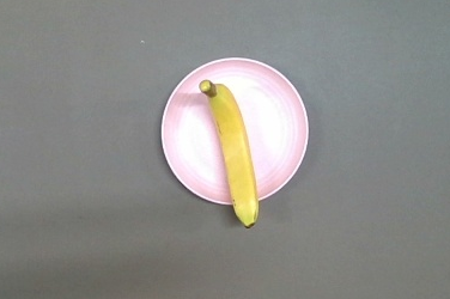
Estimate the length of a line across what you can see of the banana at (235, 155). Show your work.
Real size ≈ 19.1 cm
Opposite edges: (216, 84), (254, 221)
Size in the image = √((254 - 216)² + (221 - 84)²) = 142 px
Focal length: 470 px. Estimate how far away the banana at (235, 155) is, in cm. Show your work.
Depth = focal length × real size / size in the image = 470 × 19.1 / 142 = 63.2 cm
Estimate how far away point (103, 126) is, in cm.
65.2
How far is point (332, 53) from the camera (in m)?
0.634
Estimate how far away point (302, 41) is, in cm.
63.3
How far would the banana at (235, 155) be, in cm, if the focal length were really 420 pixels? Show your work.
Depth = focal length × real size / size in the image = 420 × 19.1 / 142 = 56.5 cm
